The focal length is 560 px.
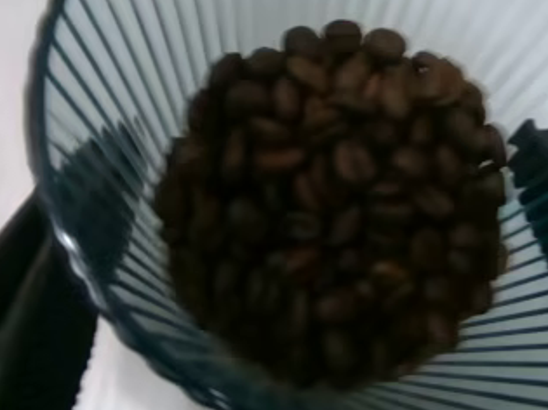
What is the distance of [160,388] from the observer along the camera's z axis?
154 mm

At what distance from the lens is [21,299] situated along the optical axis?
0.264 ft

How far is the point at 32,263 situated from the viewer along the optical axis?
85 millimetres

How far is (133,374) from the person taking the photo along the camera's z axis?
155 millimetres
